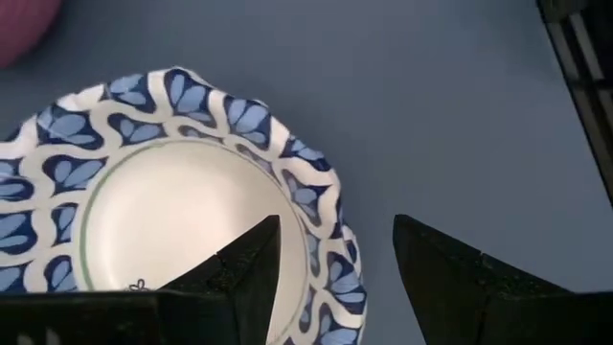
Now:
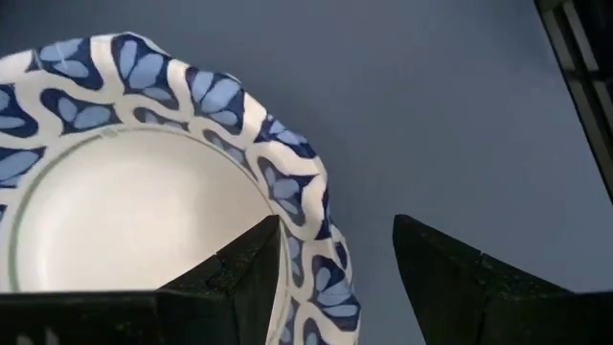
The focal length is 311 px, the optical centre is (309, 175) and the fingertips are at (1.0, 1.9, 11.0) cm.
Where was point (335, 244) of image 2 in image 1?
[346, 242]
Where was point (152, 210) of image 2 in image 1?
[195, 208]
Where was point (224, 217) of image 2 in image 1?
[256, 213]
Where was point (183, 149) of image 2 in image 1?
[218, 158]
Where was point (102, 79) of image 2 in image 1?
[156, 105]
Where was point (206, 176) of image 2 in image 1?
[238, 180]
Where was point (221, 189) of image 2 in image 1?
[252, 190]
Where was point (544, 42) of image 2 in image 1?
[549, 51]
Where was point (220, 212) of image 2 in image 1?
[252, 209]
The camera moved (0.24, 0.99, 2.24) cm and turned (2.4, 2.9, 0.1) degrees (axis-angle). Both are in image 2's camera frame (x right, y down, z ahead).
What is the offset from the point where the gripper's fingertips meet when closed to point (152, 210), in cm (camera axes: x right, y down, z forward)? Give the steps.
In image 1: (195, 208)
Lens distortion: small
Without the rotation = (195, 208) rotated by (-2.4, -2.9, -0.1) degrees = (176, 222)
Disparity in x = 176 - 152 = 24 px
Pixels from centre = 176 - 309 = -133 px
Depth = (focal length * move right - pixels from centre * move ahead) / disparity = (311 * 0.24 - (-133) * 2.24) / 24 = (74.64 - (-297.92)) / 24 = 372.56 / 24 = 15.5 cm
Right of the camera = (x - centre x) * depth / focal length = (152 - 309) * 15.5 / 311 = -7.8 cm
Down from the camera = (y - centre y) * depth / focal length = (210 - 175) * 15.5 / 311 = 1.7 cm
From the fingertips = (right, down, depth) - fingertips = (-7.8, 1.7, 15.5) - (1.0, 1.9, 11.0) = (-8.8, -0.2, 4.5) cm
Would closing now pinch that exact spot? no
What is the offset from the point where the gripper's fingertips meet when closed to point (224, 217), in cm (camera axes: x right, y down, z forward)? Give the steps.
In image 1: (256, 213)
Lens distortion: small
Without the rotation = (256, 213) rotated by (-2.4, -2.9, -0.1) degrees = (239, 227)
Disparity in x = 239 - 224 = 15 px
Pixels from centre = 239 - 309 = -70 px
Depth = (focal length * move right - pixels from centre * move ahead) / disparity = (311 * 0.24 - (-70) * 2.24) / 15 = (74.64 - (-156.8)) / 15 = 231.44 / 15 = 15.4 cm
Right of the camera = (x - centre x) * depth / focal length = (224 - 309) * 15.4 / 311 = -4.2 cm
Down from the camera = (y - centre y) * depth / focal length = (217 - 175) * 15.4 / 311 = 2.1 cm
From the fingertips = (right, down, depth) - fingertips = (-4.2, 2.1, 15.4) - (1.0, 1.9, 11.0) = (-5.2, 0.2, 4.4) cm
Would closing now pinch that exact spot? no
